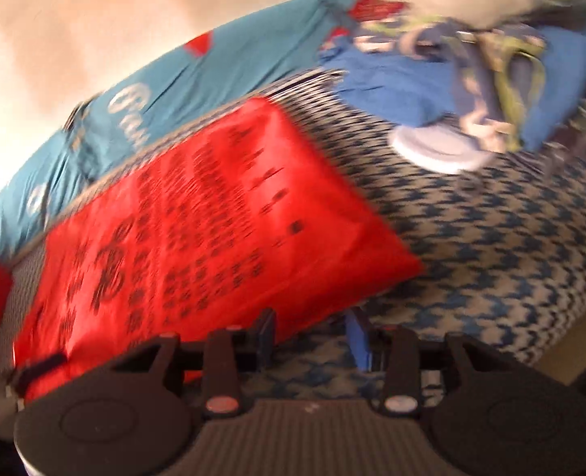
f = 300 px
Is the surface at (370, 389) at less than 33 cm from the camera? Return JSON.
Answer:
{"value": true}
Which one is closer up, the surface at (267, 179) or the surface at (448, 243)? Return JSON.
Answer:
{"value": "surface at (448, 243)"}
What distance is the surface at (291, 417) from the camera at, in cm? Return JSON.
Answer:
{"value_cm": 5.2}
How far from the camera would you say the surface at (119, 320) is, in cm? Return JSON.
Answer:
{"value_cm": 26.3}
